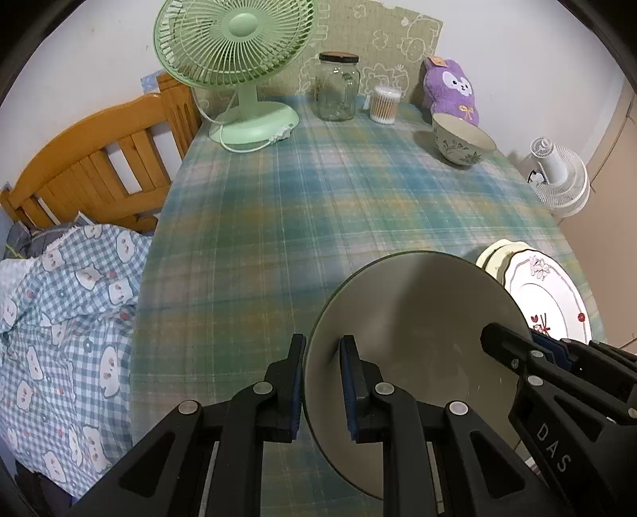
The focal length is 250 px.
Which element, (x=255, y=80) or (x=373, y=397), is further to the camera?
(x=255, y=80)

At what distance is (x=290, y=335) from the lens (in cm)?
20.5

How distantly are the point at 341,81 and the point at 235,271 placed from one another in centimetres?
36.5

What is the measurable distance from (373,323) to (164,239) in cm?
25.5

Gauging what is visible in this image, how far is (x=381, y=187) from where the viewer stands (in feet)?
1.00

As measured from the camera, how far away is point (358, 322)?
0.13 meters

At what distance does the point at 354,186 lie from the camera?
0.30 m

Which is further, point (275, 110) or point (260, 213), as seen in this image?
point (275, 110)

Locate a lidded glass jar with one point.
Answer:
[337,86]

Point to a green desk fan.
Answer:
(239, 52)

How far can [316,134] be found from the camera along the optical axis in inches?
14.66

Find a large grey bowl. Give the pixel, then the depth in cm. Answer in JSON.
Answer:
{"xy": [418, 318], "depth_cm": 14.5}

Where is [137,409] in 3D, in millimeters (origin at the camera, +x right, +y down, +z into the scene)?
(-171, 122, 155)

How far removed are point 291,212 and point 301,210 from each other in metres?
0.01

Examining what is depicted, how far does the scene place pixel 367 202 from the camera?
11.41 inches

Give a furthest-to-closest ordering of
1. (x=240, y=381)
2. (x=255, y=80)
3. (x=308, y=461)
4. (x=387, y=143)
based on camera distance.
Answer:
(x=387, y=143), (x=255, y=80), (x=240, y=381), (x=308, y=461)

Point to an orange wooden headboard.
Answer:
[100,159]

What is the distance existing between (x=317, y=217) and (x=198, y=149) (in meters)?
0.27

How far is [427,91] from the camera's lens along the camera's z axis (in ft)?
1.30

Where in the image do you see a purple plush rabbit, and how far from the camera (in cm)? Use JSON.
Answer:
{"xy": [450, 88], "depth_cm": 35.7}

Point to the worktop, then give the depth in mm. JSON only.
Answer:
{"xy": [279, 207], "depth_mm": 278}

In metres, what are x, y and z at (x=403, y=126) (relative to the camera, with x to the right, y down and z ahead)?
(0.170, -0.316, 0.420)

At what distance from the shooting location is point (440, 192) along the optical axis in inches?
12.38
